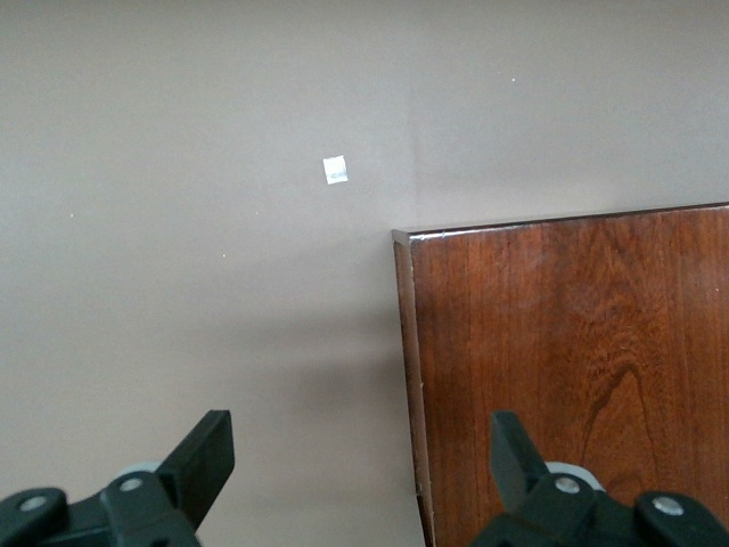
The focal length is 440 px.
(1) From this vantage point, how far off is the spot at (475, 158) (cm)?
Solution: 51.5
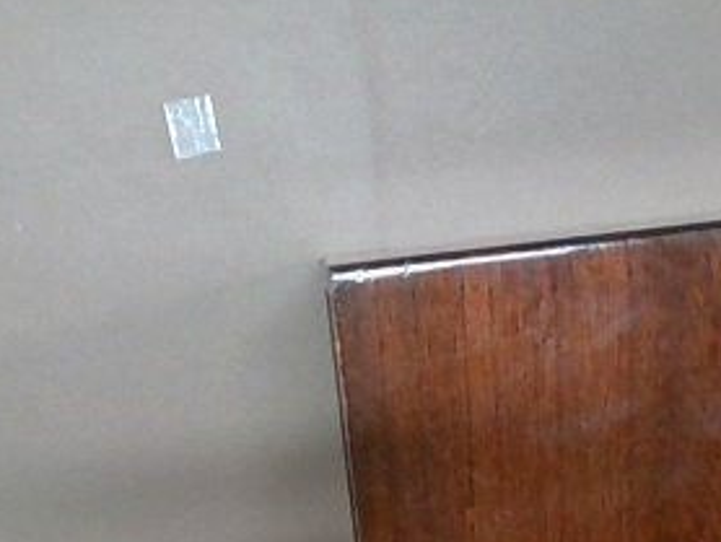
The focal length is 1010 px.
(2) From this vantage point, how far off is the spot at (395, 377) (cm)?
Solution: 32.3
